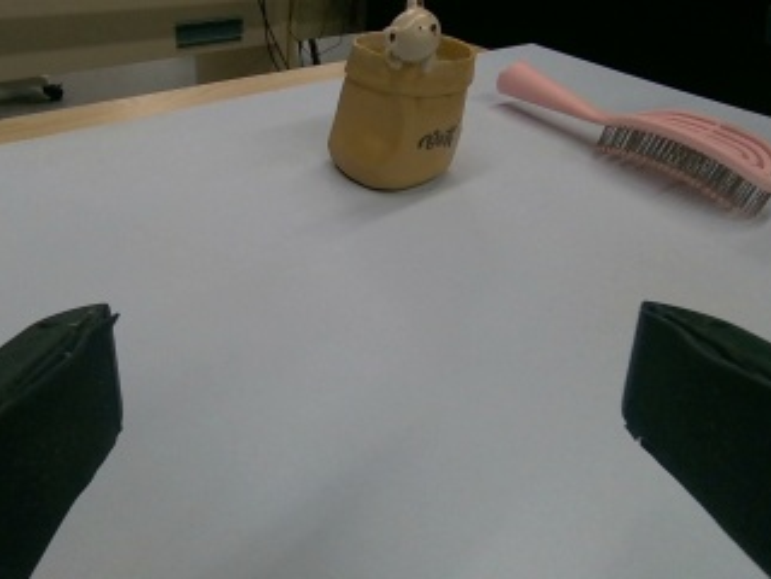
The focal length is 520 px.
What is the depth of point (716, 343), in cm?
7.2
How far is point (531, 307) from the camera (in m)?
0.250
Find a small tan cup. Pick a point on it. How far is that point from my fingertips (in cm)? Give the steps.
Where the fingertips would meet: at (360, 324), depth ≈ 11.4 cm
Small tan cup: at (396, 131), depth ≈ 30.2 cm
Forward = object depth - fingertip depth = 30.2 - 11.4 = 18.8 cm
Right of the fingertips ≈ 3.7 cm
Down from the fingertips ≈ -9.9 cm
Total distance = √(forward² + right² + down²) = √(18.8² + 3.7² + (-9.9)²) = 21.6 cm
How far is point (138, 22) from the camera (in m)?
1.353
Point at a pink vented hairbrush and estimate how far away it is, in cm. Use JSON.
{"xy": [678, 141], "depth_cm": 34.8}
